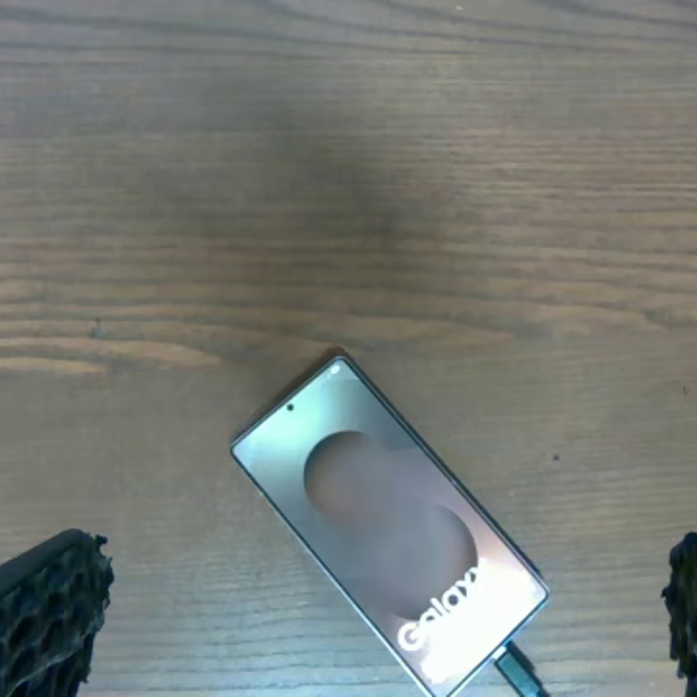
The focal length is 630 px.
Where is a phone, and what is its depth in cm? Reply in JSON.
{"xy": [442, 587], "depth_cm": 31.0}
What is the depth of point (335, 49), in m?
0.392
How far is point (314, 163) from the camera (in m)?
0.371
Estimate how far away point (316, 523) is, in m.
0.314
